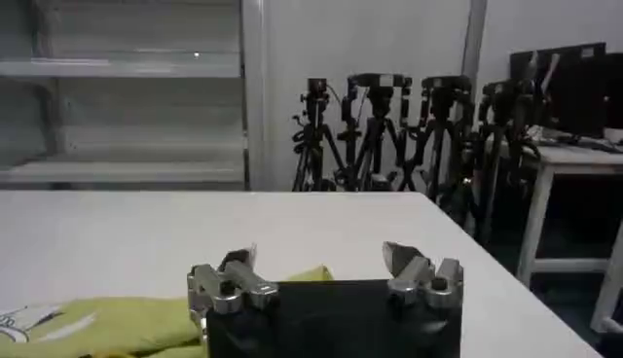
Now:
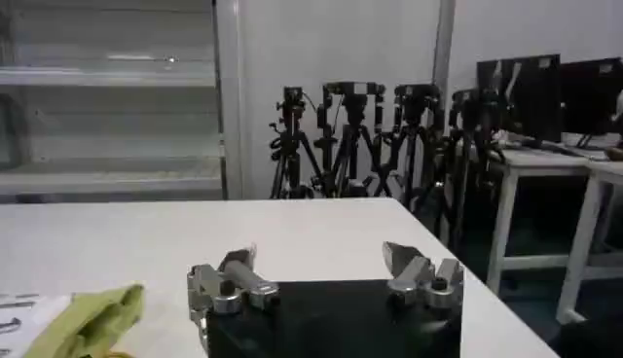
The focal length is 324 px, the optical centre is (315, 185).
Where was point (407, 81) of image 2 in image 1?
[436, 73]
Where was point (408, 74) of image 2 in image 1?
[437, 65]
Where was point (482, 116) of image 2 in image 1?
[515, 110]
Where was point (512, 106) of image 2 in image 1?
[549, 100]
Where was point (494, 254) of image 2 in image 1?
[524, 255]
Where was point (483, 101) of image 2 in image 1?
[517, 94]
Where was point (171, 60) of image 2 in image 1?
[197, 52]
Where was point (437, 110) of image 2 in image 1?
[467, 103]
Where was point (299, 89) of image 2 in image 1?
[323, 80]
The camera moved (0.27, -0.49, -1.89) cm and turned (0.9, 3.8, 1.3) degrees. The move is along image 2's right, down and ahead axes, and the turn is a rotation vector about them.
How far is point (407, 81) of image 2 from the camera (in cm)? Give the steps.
Match in image 1: (436, 73)
Lens distortion: small
Without the rotation = (436, 73) rotated by (-0.9, -3.8, -1.3) degrees = (409, 79)
Disparity in x = 409 - 407 = 2 px, too small to triangulate
Depth ~ 178.9 cm
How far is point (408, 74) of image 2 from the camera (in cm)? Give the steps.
Match in image 1: (437, 65)
Lens distortion: small
Without the rotation = (437, 65) rotated by (-0.9, -3.8, -1.3) degrees = (410, 71)
Disparity in y = 71 - 74 = -3 px, too small to triangulate
Depth ~ 178.0 cm
